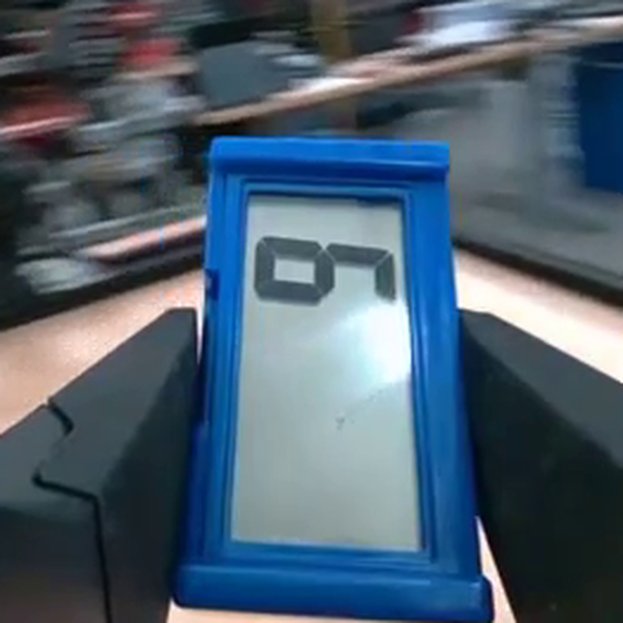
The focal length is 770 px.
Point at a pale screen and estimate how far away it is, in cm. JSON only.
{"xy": [326, 379], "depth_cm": 9.9}
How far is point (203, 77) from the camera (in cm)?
232.7
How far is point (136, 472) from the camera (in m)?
0.069
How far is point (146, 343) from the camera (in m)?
0.091
